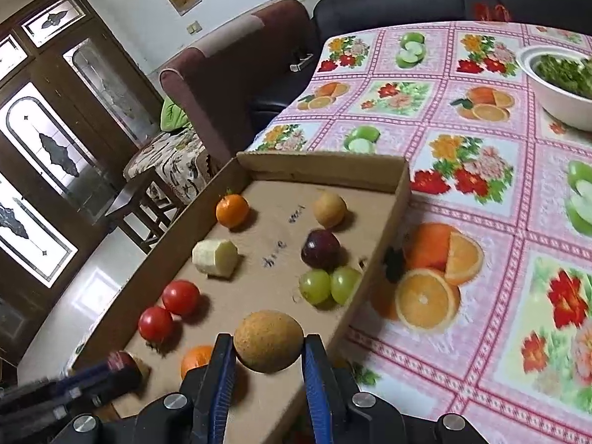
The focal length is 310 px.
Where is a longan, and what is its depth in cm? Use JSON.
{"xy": [268, 341], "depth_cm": 11.1}
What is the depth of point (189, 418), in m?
0.075
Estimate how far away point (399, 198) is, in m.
0.200
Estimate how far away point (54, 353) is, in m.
2.032
